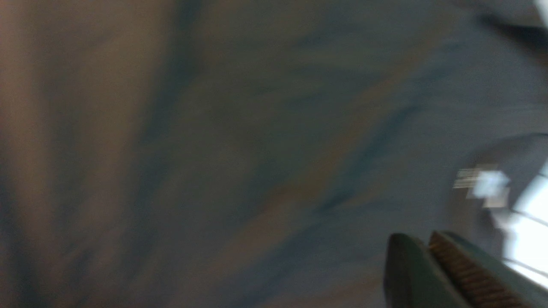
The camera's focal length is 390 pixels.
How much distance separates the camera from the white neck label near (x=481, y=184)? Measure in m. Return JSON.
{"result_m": 0.308}
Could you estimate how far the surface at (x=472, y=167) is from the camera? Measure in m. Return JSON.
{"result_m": 0.309}
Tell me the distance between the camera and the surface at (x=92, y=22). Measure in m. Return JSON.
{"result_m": 0.270}
